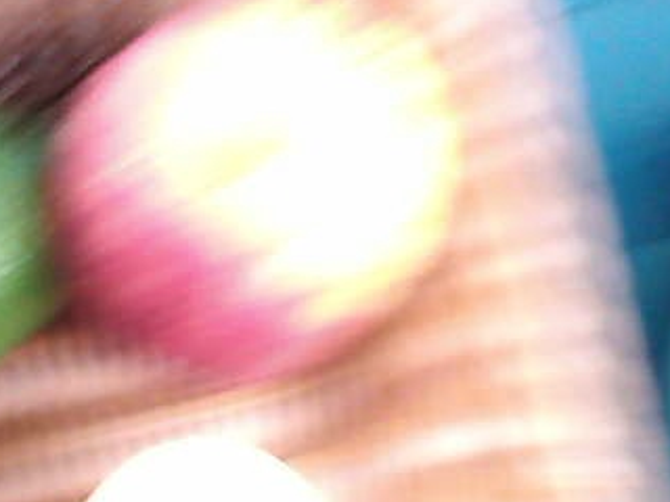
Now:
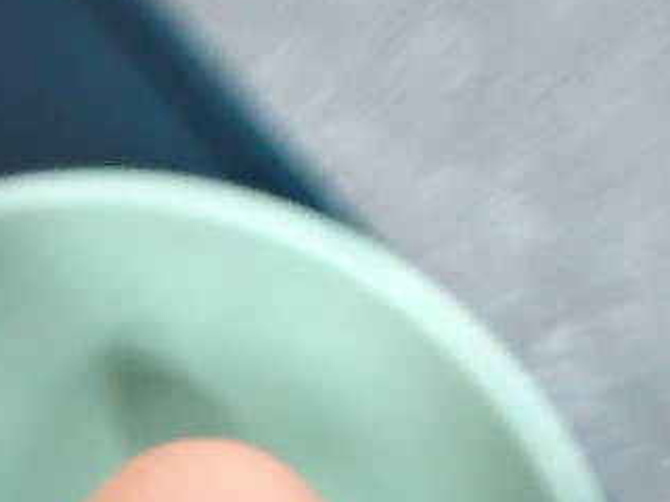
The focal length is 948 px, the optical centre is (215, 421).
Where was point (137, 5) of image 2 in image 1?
out of view
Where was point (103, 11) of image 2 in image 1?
out of view
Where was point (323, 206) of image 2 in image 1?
out of view
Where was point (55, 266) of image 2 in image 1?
out of view
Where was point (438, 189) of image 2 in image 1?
out of view
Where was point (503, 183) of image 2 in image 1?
out of view
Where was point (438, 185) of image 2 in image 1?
out of view
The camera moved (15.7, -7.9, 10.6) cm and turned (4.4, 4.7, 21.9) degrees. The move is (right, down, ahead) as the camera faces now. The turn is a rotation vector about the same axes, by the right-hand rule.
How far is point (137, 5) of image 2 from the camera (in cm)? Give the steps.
Match in image 1: out of view, so can't triangulate
Depth ≈ 20.4 cm
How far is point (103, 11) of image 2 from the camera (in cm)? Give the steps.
Match in image 1: out of view, so can't triangulate
Depth ≈ 20.4 cm
